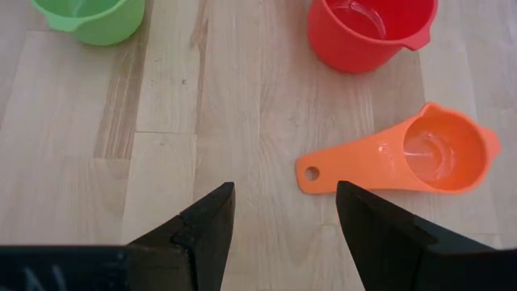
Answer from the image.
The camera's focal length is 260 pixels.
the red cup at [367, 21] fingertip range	0.191 m
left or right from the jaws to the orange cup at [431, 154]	Right
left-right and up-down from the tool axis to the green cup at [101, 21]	Left by 0.118 m and up by 0.074 m
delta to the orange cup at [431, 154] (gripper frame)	Right by 0.121 m, down by 0.020 m and forward by 0.089 m
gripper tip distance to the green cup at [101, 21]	0.170 m
